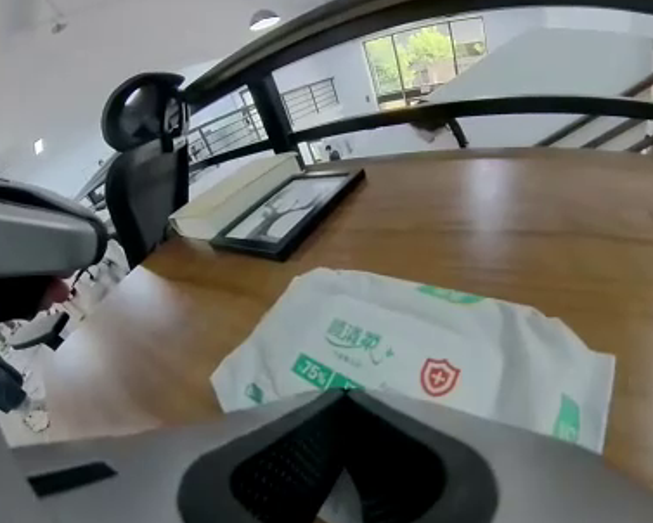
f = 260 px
| pixel (170, 248) camera depth | 17.7 inches |
| pixel (271, 96) z distance from camera | 22.4 inches |
| estimated depth of pixel (430, 302) | 5.3 inches |
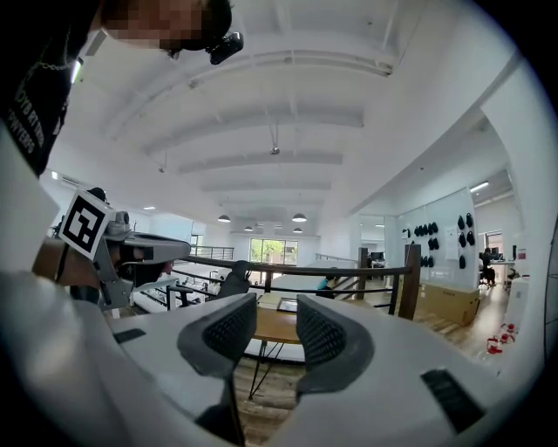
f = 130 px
| pixel (198, 189) camera depth | 200.6 inches |
| pixel (396, 230) z distance from camera | 134.9 inches |
| estimated depth of pixel (251, 133) | 106.3 inches |
